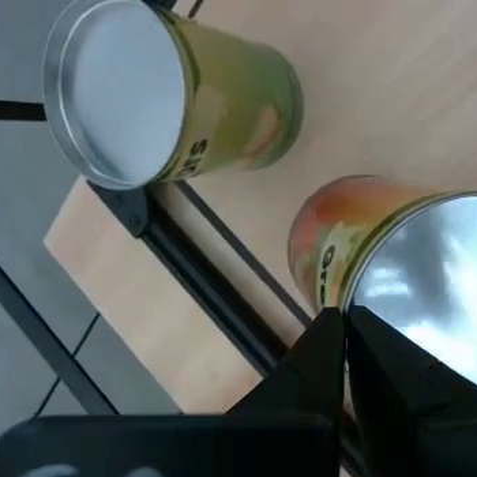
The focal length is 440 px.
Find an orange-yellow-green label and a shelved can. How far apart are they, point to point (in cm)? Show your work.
Orange-yellow-green label: at (348, 217), depth ≈ 13.3 cm
Shelved can: at (172, 96), depth ≈ 14.9 cm
Offset in the image plane ≈ 7.2 cm
Depth offset = 14.9 - 13.3 = 1.6 cm
Distance = √(offset in the image plane² + depth offset²) = √(7.2² + 1.6²) = 7.4 cm
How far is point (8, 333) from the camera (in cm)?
183.8
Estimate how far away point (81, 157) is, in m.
0.17
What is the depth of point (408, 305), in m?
0.13
